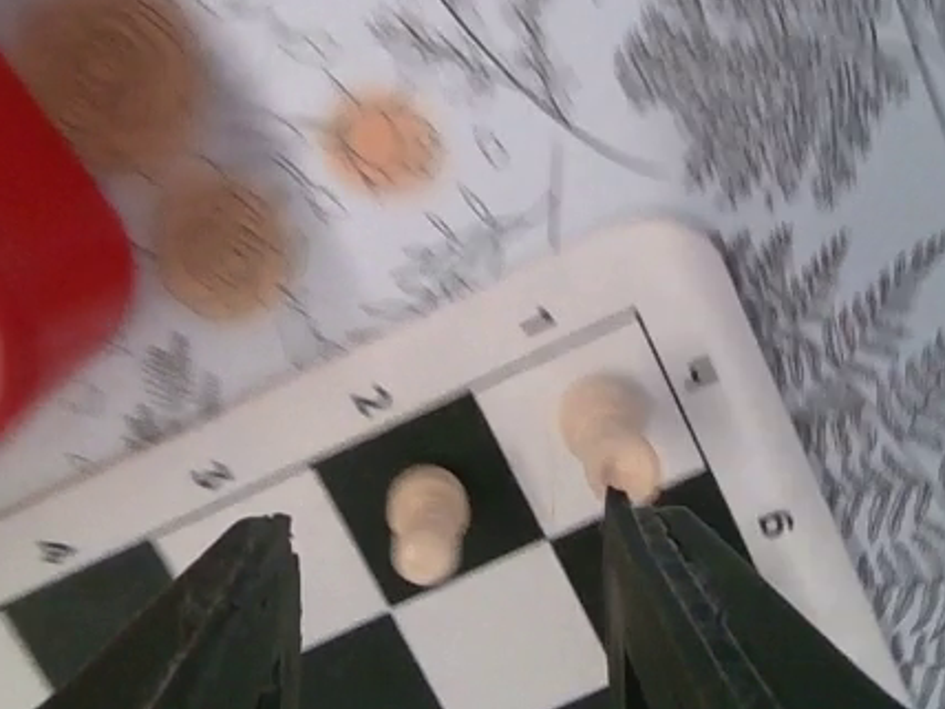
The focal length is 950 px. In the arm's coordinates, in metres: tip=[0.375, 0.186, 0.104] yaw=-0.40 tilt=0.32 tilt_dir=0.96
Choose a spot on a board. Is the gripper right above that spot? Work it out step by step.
Board: at (462, 663)
Going straight down, the gripper lands at: (441, 334)
Gap right in the picture: about 0.003 m
Gap up in the picture: about -0.075 m
Picture right, in the arm's axes = (cos(yaw), sin(yaw)) = (cos(-0.40), sin(-0.40)) = (0.921, -0.389)
Picture up, in the arm's axes = (-sin(yaw), cos(yaw)) = (0.389, 0.921)
Move = gap right * picture right + gap up * picture up = 0.003 * (0.921, -0.389) + (-0.075) * (0.389, 0.921) = (-0.026, -0.070) m
Goal = tip + move = (0.375, 0.186) + (-0.026, -0.070) = (0.349, 0.116) m
Length of the move = sqrt((-0.026)^2 + (-0.070)^2) = 0.075 m
Lined up (within 0.02 m)? 0.075 >= 0.02, so no
